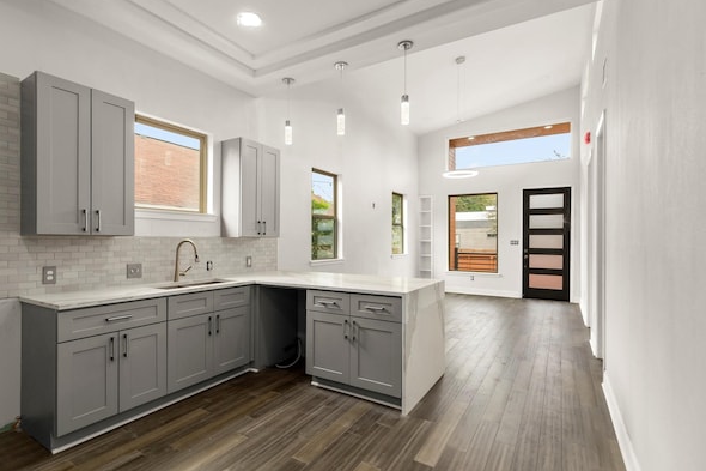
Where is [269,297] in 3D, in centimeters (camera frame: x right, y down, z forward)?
(-84, 62, 364)

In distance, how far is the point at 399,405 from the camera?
2784 millimetres

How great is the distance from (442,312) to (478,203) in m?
5.53

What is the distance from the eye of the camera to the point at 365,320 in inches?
114

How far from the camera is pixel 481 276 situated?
27.0 ft

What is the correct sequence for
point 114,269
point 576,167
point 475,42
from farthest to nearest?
point 576,167, point 475,42, point 114,269

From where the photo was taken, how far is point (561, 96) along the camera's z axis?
24.3ft

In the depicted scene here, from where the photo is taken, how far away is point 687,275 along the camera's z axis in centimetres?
127

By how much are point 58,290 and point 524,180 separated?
7.84 meters

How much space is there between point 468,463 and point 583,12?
17.8 feet

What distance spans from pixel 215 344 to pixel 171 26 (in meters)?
2.72

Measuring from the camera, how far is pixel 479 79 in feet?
20.3

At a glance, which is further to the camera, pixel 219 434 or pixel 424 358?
pixel 424 358

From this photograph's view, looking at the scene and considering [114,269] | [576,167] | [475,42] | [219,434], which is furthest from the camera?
[576,167]

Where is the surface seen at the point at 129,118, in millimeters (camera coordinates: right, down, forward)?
(-1753, -921, 2791)

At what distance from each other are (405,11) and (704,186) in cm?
259

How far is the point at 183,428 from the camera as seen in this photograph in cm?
246

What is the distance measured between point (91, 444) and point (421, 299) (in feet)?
7.94

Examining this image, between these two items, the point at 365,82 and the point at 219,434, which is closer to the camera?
the point at 219,434

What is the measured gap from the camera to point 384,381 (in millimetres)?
2807

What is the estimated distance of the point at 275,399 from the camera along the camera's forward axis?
2913 millimetres

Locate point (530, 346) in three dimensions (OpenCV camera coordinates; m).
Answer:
(2.09, 1.31, 4.40)

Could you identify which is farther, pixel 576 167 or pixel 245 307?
pixel 576 167
